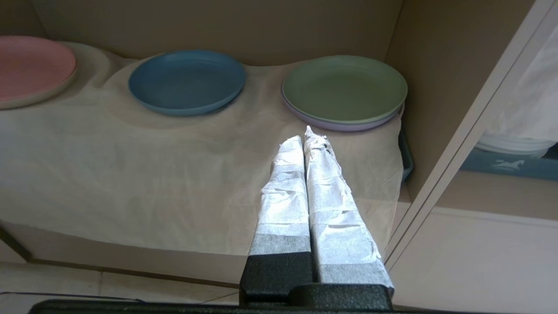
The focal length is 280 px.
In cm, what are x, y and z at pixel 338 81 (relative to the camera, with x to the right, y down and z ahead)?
(10.5, -14.0, 51.0)

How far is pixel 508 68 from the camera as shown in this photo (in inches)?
10.99

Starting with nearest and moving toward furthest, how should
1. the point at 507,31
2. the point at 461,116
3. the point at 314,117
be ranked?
the point at 507,31 → the point at 461,116 → the point at 314,117

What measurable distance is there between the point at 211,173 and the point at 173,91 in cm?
18.3

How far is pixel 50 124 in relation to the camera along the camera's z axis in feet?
1.41

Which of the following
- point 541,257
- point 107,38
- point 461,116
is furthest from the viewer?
point 107,38

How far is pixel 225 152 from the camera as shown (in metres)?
0.41

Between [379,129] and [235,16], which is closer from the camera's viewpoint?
[379,129]

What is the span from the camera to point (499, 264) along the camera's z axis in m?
0.52

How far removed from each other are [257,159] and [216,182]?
0.245 ft

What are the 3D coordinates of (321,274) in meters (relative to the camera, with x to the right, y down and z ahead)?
(0.010, 0.029, 0.068)

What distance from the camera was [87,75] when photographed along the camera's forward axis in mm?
515

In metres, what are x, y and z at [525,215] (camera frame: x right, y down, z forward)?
(0.384, 0.090, 0.435)

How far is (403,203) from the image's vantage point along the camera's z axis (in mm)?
428

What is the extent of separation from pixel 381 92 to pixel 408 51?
109mm

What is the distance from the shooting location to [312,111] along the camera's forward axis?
0.44 m

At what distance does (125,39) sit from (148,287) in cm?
61.7

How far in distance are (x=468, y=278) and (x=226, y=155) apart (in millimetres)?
548

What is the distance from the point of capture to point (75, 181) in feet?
1.47

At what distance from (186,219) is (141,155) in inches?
5.27

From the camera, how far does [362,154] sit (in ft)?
1.34

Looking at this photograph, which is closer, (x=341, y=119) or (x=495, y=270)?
(x=341, y=119)

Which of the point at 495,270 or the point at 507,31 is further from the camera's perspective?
the point at 495,270
